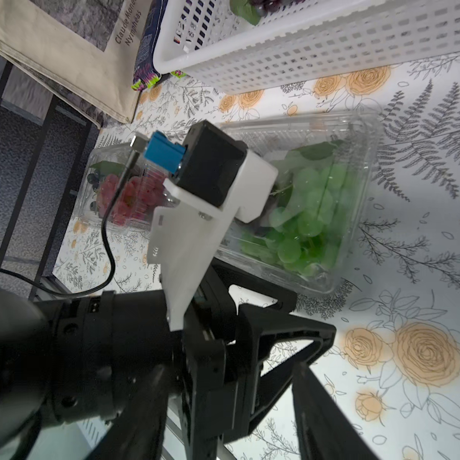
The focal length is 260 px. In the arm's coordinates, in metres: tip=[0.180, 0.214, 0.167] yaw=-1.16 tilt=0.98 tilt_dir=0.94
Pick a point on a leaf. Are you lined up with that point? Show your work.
Leaf: pixel (454, 416)
Spot straight below the gripper: (228, 379)
Offset right in the image ≈ 0.065 m
Offset up in the image ≈ -0.032 m
Image right, in the arm's axes = (cos(yaw), sin(yaw)) = (cos(-1.16), sin(-1.16)) = (0.399, -0.917)
Image up, in the arm's axes = (-sin(yaw), cos(yaw)) = (0.917, 0.399)
Move = offset right × image right + offset up × image up = 0.065 × (0.399, -0.917) + (-0.032) × (0.917, 0.399) = (-0.003, -0.072) m
New position = tip + move = (0.180, 0.214) + (-0.003, -0.072) = (0.177, 0.142) m
Length of the move = √((-0.003)² + (-0.072)²) = 0.072 m
Lined up (within 0.02 m)? 0.072 ≥ 0.02, so no
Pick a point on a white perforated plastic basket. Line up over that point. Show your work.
White perforated plastic basket: pixel (321, 37)
Spot straight below the gripper: (228, 379)
Offset right in the image ≈ 0.031 m
Offset up in the image ≈ 0.237 m
Image right, in the arm's axes = (cos(yaw), sin(yaw)) = (cos(-1.16), sin(-1.16)) = (0.399, -0.917)
Image up, in the arm's axes = (-sin(yaw), cos(yaw)) = (0.917, 0.399)
Move = offset right × image right + offset up × image up = 0.031 × (0.399, -0.917) + 0.237 × (0.917, 0.399) = (0.230, 0.066) m
New position = tip + move = (0.180, 0.214) + (0.230, 0.066) = (0.410, 0.280) m
Length of the move = √(0.230² + 0.066²) = 0.239 m
Lined up to begin with (within 0.02 m)? 0.239 ≥ 0.02, so no
